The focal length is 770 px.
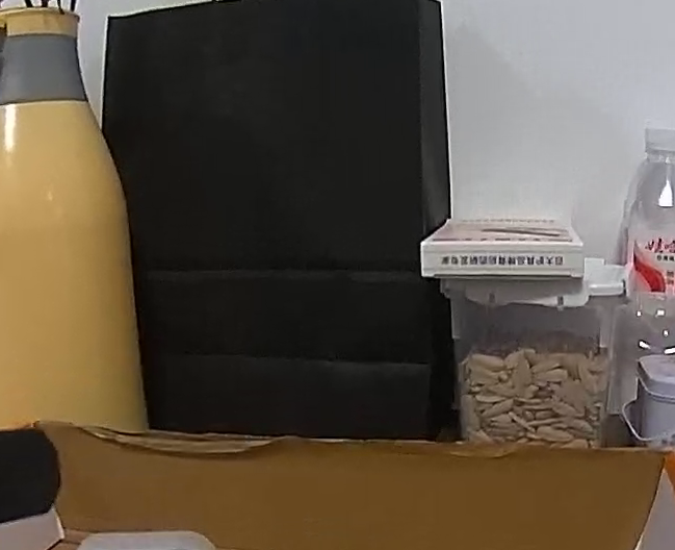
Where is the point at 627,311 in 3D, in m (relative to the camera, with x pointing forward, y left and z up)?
(0.525, -0.206, -0.023)

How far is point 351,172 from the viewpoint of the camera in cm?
50.8

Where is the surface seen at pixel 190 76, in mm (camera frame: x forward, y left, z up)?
(547, 108, 146)

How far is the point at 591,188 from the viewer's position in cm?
57.4

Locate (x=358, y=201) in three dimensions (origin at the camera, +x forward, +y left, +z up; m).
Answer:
(0.507, -0.013, 0.048)

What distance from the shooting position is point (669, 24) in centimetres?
53.8

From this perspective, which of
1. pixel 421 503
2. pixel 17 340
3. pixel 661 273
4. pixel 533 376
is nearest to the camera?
pixel 421 503

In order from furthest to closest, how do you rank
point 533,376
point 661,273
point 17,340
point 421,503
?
point 661,273 > point 533,376 > point 17,340 > point 421,503

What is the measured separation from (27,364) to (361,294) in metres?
0.219

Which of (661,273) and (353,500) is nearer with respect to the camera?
(353,500)

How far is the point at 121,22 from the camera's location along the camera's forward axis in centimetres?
56.0

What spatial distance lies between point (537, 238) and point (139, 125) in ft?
0.984

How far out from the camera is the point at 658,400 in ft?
1.473

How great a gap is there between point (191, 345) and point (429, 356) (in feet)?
0.575

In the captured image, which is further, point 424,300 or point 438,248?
point 424,300

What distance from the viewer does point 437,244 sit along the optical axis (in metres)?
0.454

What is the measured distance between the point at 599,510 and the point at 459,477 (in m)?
0.064

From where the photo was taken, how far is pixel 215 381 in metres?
0.553

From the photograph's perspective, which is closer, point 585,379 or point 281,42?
point 585,379

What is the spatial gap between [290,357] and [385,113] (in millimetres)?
178

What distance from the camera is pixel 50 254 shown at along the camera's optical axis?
0.439m

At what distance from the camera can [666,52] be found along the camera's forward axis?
1.779 ft

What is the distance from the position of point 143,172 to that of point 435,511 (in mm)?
350
